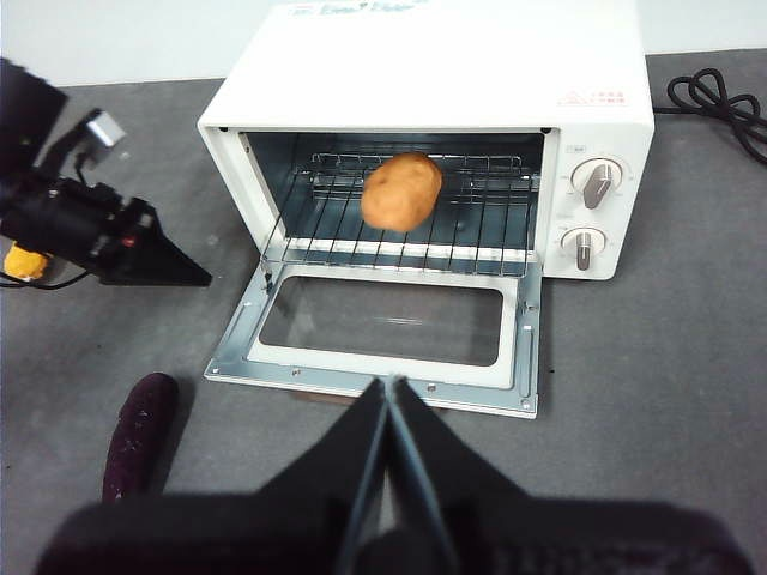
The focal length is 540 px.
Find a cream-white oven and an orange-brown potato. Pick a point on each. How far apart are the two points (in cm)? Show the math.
Cream-white oven: at (456, 72), depth ≈ 45.4 cm
Orange-brown potato: at (402, 191), depth ≈ 47.8 cm
Offset across the image ≈ 10.5 cm
Depth offset = 47.8 - 45.4 = 2.4 cm
Total distance = √(offset across the image² + depth offset²) = √(10.5² + 2.4²) = 10.8 cm
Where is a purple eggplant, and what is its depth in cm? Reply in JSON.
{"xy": [138, 437], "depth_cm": 46.1}
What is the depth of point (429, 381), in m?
0.461
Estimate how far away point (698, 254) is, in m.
0.560
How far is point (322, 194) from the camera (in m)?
0.634
